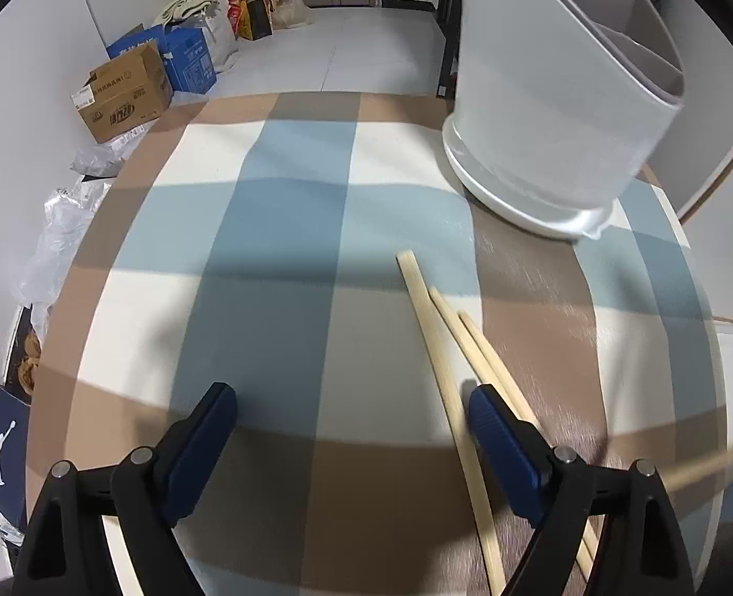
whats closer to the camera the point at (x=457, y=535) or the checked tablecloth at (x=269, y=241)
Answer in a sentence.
Comparing the point at (x=457, y=535) with the checked tablecloth at (x=269, y=241), the nearer to the camera is the point at (x=457, y=535).
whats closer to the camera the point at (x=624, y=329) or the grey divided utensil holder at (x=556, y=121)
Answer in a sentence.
Comparing the point at (x=624, y=329) with the grey divided utensil holder at (x=556, y=121), the nearer to the camera is the grey divided utensil holder at (x=556, y=121).
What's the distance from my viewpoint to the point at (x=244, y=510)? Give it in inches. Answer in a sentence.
The point at (x=244, y=510) appears at a camera distance of 3.7 in.
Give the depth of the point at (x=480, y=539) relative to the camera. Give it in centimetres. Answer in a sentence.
The point at (x=480, y=539) sits 9.1 cm from the camera.
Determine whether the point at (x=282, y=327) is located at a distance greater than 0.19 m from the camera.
no
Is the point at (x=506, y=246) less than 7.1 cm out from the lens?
no
